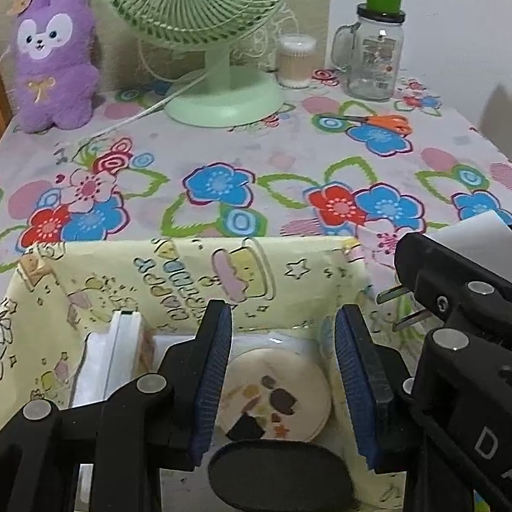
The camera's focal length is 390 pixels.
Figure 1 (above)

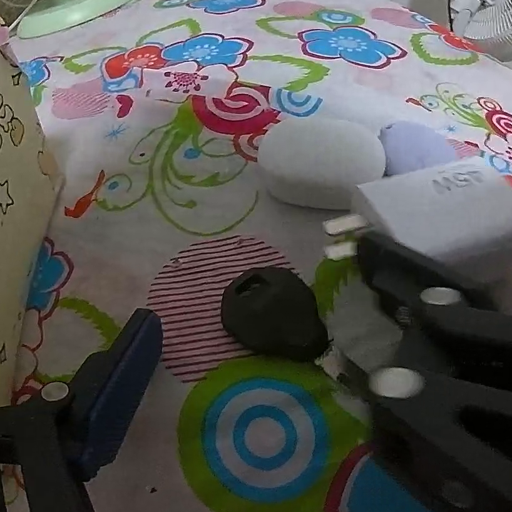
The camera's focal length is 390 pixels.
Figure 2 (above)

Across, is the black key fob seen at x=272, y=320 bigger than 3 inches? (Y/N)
N
